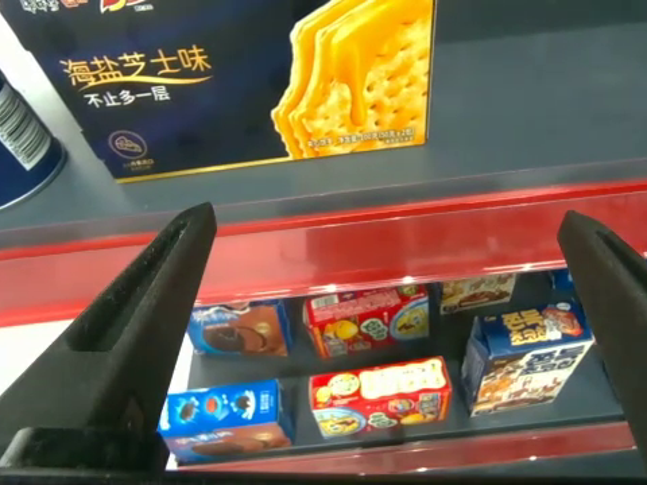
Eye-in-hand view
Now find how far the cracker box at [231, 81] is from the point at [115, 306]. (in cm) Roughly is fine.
about 13 cm
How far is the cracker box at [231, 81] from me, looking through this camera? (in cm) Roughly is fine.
about 19 cm
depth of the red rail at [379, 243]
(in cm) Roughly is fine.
about 21 cm
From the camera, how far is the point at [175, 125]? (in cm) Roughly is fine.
about 21 cm
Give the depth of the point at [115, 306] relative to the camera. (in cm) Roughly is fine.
about 9 cm
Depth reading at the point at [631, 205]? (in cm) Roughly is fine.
about 20 cm
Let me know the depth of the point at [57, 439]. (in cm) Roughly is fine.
about 7 cm
